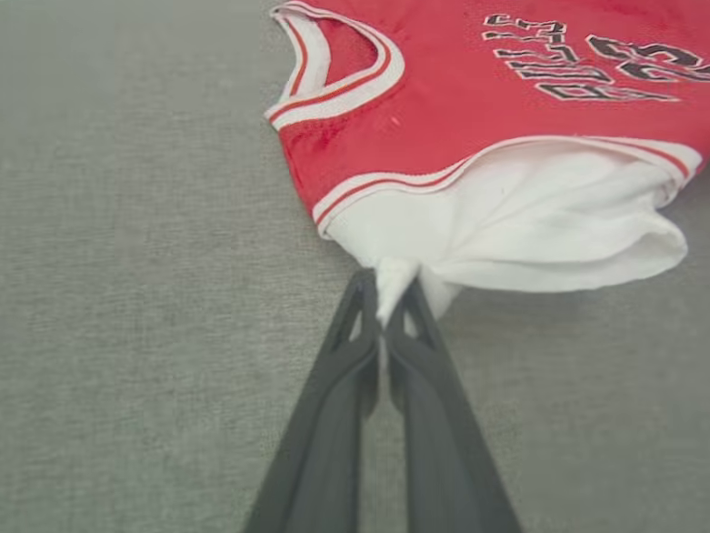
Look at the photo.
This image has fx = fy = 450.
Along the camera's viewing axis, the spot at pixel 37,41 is 12.7 inches out.
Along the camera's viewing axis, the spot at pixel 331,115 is 9.6 inches out.
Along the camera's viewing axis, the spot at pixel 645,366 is 6.9 inches out.
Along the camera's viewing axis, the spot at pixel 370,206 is 7.1 inches out.
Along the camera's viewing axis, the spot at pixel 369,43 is 11.5 inches out.
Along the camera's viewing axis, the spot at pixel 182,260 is 7.9 inches out.
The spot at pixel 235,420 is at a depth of 6.6 inches.
